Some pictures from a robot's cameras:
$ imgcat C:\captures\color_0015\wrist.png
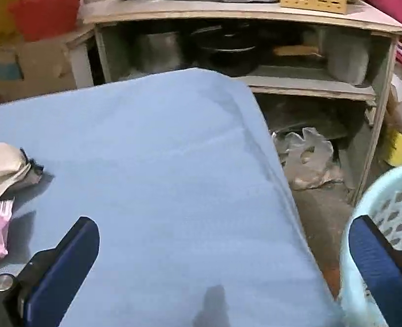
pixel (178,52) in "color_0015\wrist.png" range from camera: 80.6 centimetres
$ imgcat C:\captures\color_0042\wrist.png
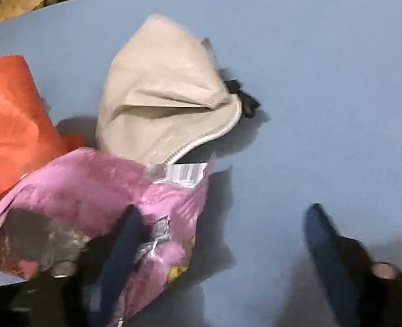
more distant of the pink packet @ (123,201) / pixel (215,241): pixel (215,241)
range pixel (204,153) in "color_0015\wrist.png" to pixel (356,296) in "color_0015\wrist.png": 19.8 centimetres
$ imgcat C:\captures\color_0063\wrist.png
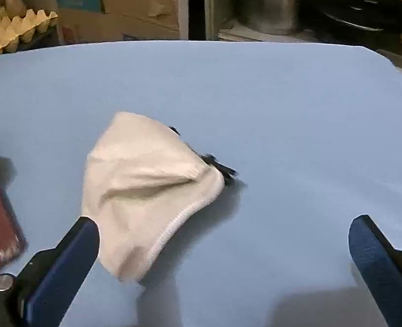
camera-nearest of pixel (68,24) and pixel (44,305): pixel (44,305)
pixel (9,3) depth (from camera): 54.4 centimetres
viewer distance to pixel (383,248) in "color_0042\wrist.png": 11.6 centimetres
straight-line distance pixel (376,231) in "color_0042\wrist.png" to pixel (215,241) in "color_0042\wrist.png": 7.5 centimetres
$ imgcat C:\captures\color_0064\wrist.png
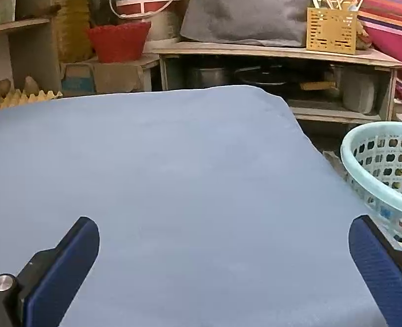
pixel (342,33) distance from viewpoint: 74.7 centimetres
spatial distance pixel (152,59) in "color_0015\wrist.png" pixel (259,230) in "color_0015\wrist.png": 70.7 centimetres
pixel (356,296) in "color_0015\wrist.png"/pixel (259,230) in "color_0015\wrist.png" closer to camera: pixel (356,296) in "color_0015\wrist.png"
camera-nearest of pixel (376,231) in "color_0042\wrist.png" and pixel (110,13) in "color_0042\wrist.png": pixel (376,231) in "color_0042\wrist.png"
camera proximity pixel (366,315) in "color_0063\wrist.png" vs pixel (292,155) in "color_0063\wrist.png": pixel (366,315) in "color_0063\wrist.png"
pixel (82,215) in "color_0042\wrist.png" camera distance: 9.6 centimetres
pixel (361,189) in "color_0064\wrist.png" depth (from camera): 27.9 centimetres
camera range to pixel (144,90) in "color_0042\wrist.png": 15.9 centimetres
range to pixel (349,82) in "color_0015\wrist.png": 69.7 centimetres
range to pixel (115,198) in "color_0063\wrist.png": 16.2 centimetres
